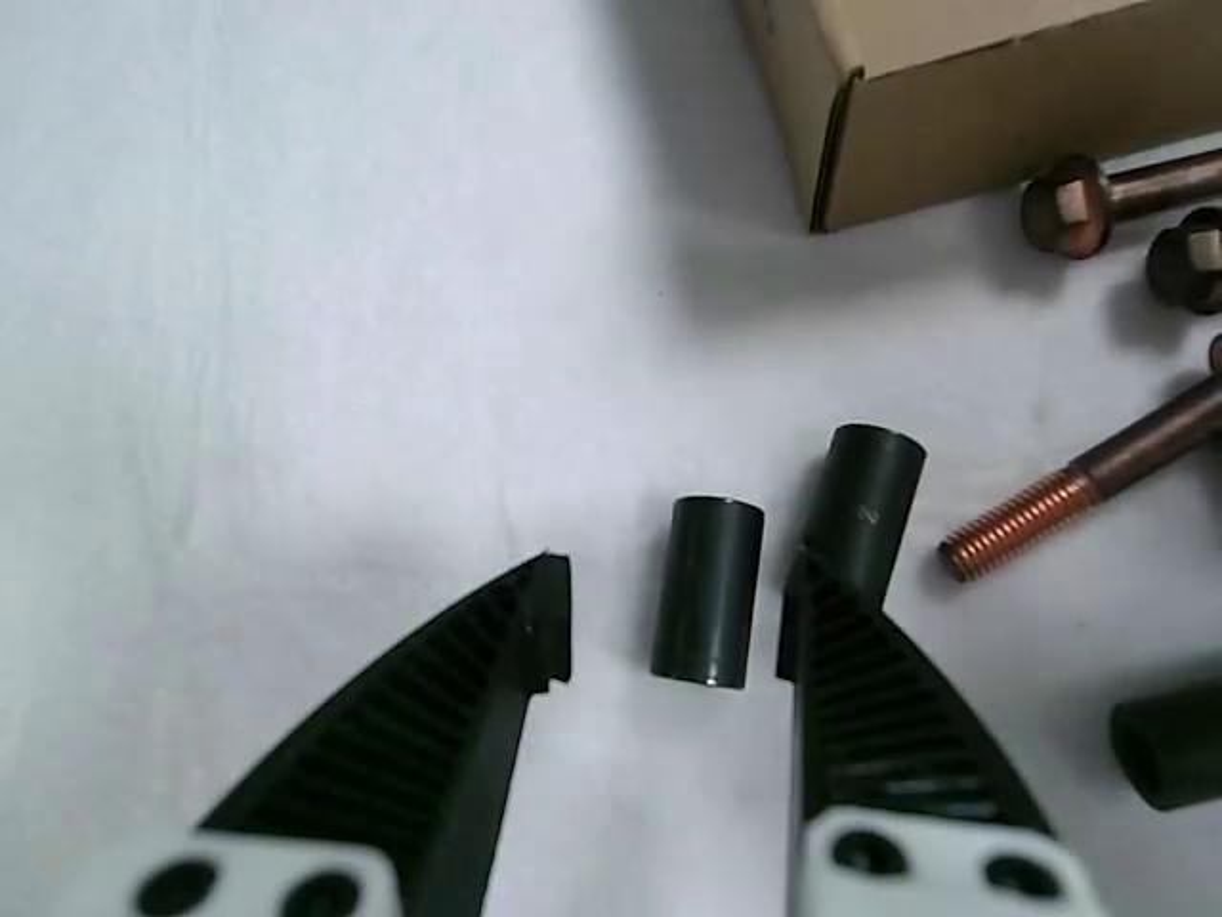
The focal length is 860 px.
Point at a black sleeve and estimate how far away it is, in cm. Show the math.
Position in the image: (705, 587)
Endpoints: (696, 683), (719, 497)
Apparent size = sqrt((719 - 696)^2 + (683 - 497)^2) = 187 px
Real size ≈ 3.3 cm
Depth = focal length * real size / apparent size = 860 * 3.3 / 187 = 15.2 cm
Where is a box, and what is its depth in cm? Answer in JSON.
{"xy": [993, 77], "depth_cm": 14.7}
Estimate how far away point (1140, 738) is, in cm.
14.4
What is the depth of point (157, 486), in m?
0.189
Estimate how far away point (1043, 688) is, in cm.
16.0
